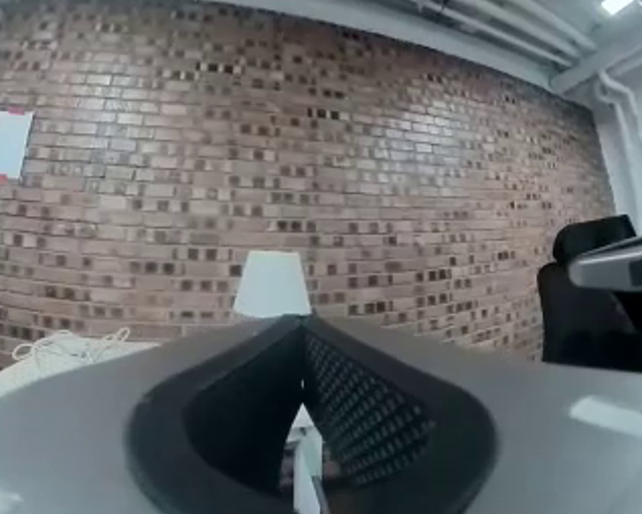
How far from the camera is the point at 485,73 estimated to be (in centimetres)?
176.5

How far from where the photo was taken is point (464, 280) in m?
1.60

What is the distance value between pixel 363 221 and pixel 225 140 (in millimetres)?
719

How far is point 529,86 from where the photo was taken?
6.448 ft

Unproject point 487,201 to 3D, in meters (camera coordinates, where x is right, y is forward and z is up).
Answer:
(0.986, 1.683, 0.285)

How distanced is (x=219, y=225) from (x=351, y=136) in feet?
2.46

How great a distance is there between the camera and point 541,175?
1909mm

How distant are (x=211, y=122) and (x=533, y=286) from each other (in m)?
2.10

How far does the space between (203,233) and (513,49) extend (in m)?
2.72

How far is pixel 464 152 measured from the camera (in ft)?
5.36

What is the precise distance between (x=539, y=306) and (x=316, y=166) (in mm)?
1702

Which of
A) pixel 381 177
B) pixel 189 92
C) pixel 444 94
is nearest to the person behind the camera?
pixel 189 92

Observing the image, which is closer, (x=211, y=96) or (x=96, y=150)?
(x=96, y=150)

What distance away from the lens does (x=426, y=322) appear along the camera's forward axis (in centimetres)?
151.5

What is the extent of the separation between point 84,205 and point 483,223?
1.97m

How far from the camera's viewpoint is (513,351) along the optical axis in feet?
5.71

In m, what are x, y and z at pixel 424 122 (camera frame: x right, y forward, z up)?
(0.594, 1.540, 0.723)

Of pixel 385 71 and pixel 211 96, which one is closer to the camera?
pixel 211 96

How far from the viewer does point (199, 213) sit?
45.36 inches

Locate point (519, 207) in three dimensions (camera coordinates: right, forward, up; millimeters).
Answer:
(1283, 1790, 254)

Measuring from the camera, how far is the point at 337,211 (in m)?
1.35

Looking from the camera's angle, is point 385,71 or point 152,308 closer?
point 152,308

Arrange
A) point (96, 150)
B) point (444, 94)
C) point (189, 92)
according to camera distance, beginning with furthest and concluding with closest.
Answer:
1. point (444, 94)
2. point (189, 92)
3. point (96, 150)
